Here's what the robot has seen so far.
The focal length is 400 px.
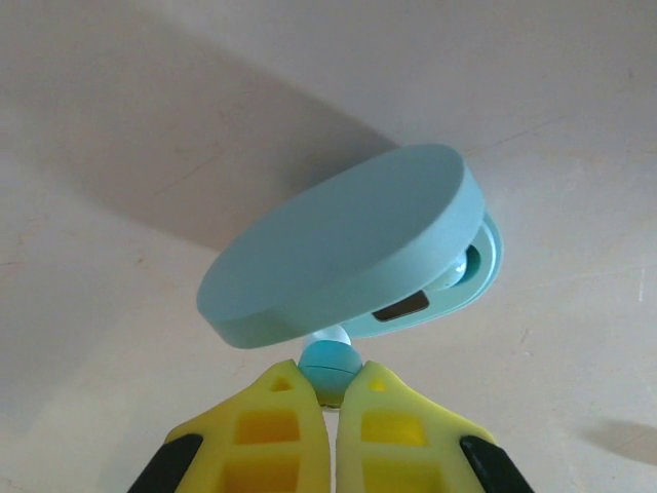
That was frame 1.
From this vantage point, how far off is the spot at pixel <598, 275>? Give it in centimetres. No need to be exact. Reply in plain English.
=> The estimated depth of the spot at pixel <598, 275> from the camera is 12 cm.
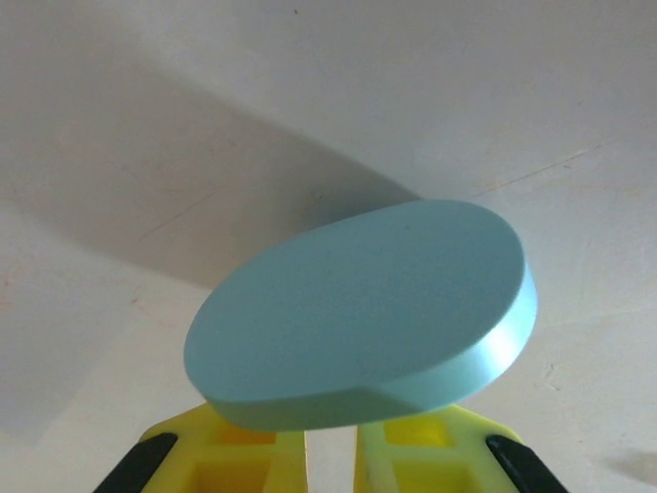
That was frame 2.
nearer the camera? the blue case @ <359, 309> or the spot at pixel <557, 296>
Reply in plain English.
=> Of the blue case @ <359, 309> and the spot at pixel <557, 296>, the camera is closer to the blue case @ <359, 309>.
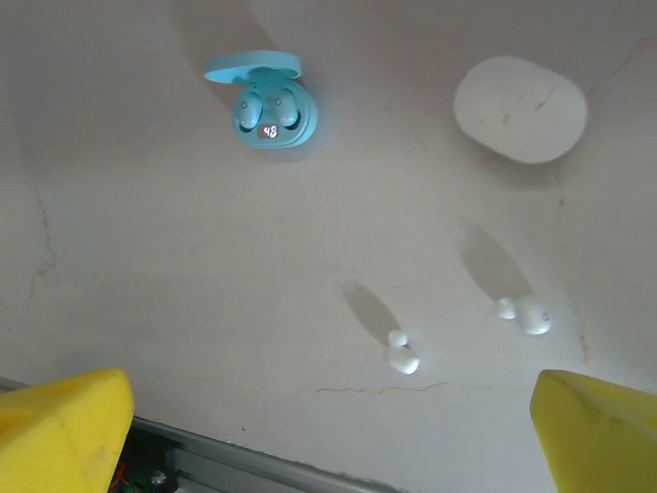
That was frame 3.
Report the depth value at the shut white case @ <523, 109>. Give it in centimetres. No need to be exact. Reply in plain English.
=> The estimated depth of the shut white case @ <523, 109> from the camera is 18 cm.
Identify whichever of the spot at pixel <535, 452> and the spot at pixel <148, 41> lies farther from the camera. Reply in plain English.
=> Of the pair the spot at pixel <535, 452> and the spot at pixel <148, 41>, the one farther out is the spot at pixel <148, 41>.
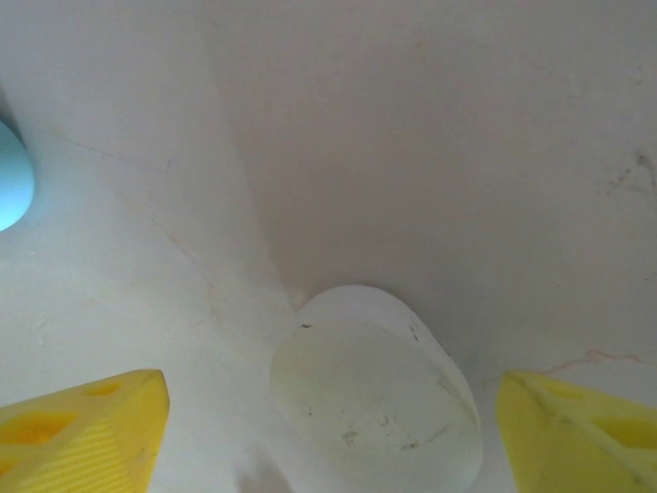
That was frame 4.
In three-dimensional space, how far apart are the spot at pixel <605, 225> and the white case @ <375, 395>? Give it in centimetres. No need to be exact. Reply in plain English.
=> In the real scene, the spot at pixel <605, 225> and the white case @ <375, 395> are separated by 7 cm, point to point.
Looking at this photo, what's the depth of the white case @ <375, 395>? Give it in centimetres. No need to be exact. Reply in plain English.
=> The camera's distance to the white case @ <375, 395> comes out to 9 cm.
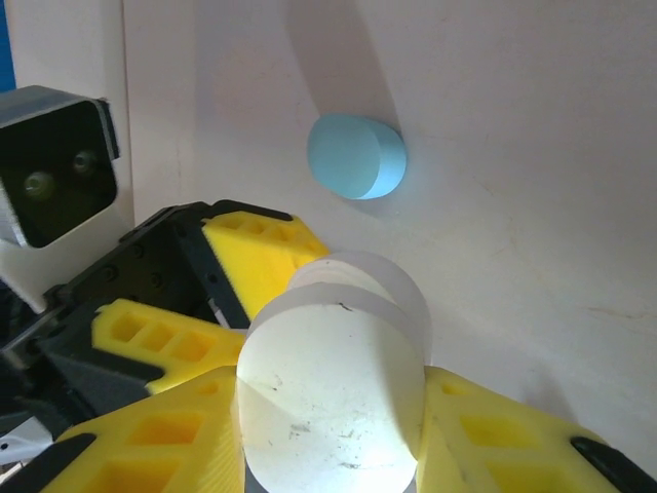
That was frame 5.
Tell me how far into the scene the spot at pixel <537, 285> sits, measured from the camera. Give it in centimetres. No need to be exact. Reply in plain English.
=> The estimated depth of the spot at pixel <537, 285> from the camera is 16 cm.
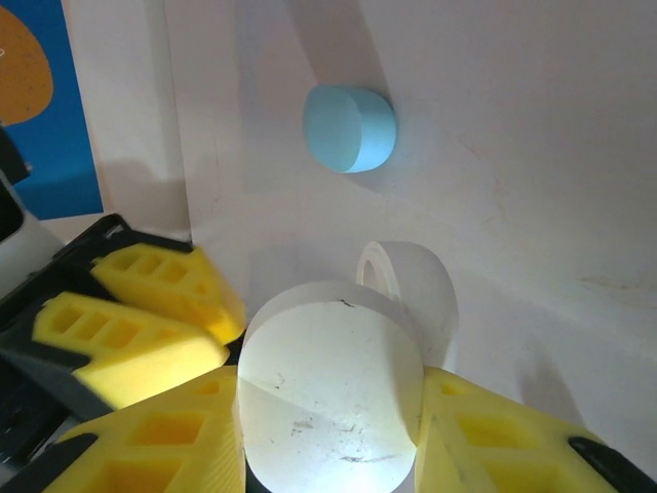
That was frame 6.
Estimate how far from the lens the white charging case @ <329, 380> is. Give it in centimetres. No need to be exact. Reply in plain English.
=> Along the camera's viewing axis, the white charging case @ <329, 380> is 8 cm out.
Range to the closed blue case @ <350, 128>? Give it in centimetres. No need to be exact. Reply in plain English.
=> From where the picture was taken, the closed blue case @ <350, 128> is about 19 cm away.
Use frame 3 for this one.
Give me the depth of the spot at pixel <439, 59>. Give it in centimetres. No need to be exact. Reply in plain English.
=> Judging by eye, the spot at pixel <439, 59> is 22 cm from the camera.
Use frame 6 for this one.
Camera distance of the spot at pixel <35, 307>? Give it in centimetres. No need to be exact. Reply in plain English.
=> The spot at pixel <35, 307> lies at roughly 14 cm from the camera.
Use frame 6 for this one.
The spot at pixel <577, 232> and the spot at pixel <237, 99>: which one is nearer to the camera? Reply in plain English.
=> Of the spot at pixel <577, 232> and the spot at pixel <237, 99>, the lower depth value goes to the spot at pixel <577, 232>.
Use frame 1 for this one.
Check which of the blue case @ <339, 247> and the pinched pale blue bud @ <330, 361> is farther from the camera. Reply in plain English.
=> Of the blue case @ <339, 247> and the pinched pale blue bud @ <330, 361>, the one farther from the camera is the pinched pale blue bud.
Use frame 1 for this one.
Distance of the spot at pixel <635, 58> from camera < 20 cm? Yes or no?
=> yes
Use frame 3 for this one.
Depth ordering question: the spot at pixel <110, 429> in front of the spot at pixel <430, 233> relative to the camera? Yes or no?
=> yes
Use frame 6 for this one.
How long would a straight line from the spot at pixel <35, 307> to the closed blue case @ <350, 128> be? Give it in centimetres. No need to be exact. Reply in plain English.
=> The actual distance between the spot at pixel <35, 307> and the closed blue case @ <350, 128> is close to 15 cm.
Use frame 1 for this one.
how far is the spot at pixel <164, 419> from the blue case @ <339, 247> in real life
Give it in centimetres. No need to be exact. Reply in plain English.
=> Measured in 3D, the distance from the blue case @ <339, 247> to the spot at pixel <164, 419> is 17 cm.
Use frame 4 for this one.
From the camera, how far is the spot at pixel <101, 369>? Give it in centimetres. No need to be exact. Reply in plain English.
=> The depth at the spot at pixel <101, 369> is 14 cm.
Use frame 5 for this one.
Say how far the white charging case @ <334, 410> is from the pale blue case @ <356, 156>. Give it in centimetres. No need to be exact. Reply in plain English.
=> The pale blue case @ <356, 156> lies at a distance from the white charging case @ <334, 410> of about 15 cm.
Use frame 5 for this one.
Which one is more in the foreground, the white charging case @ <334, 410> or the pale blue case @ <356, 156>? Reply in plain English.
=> Looking at the white charging case @ <334, 410> and the pale blue case @ <356, 156>, the camera sits closer to the white charging case.
